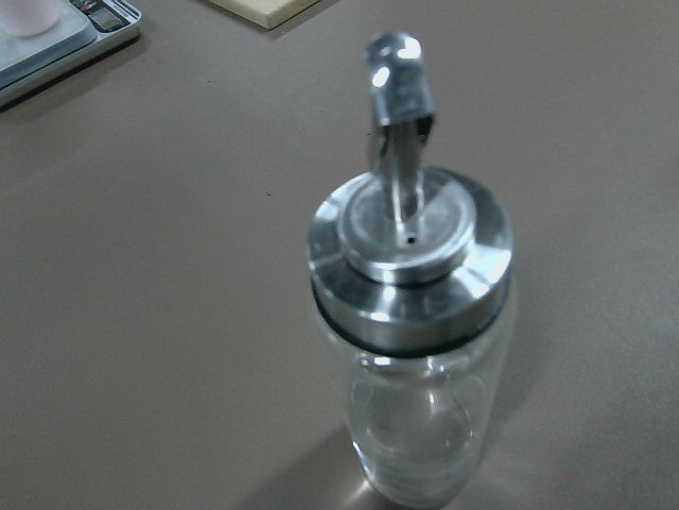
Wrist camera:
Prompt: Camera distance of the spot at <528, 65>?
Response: 41.7 centimeters

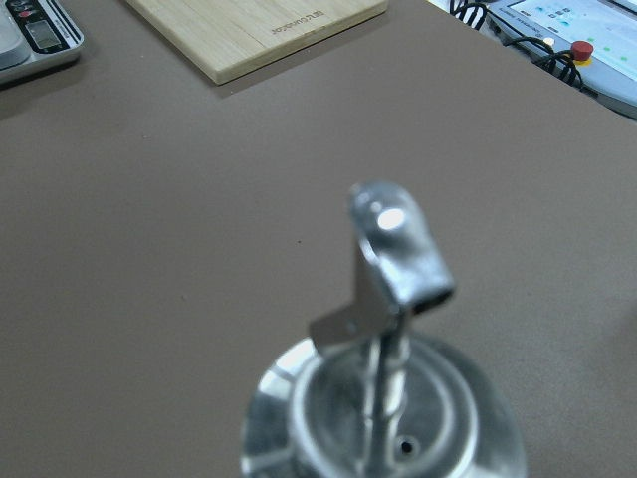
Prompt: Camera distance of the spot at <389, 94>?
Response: 46.5 centimeters

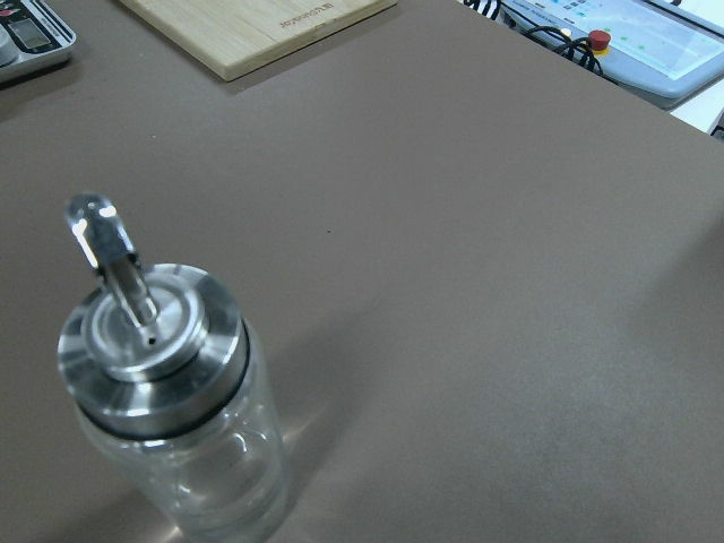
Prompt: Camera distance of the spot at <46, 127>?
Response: 45.0 centimeters

